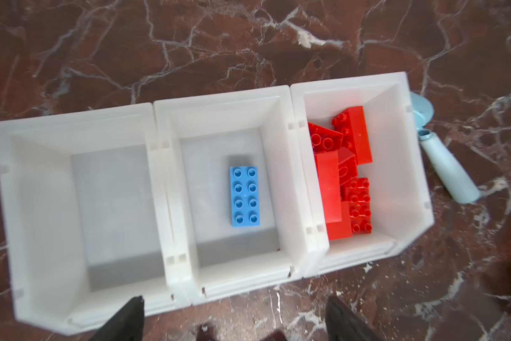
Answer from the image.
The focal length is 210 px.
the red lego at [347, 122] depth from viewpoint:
25.1 cm
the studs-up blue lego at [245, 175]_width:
3.0 cm
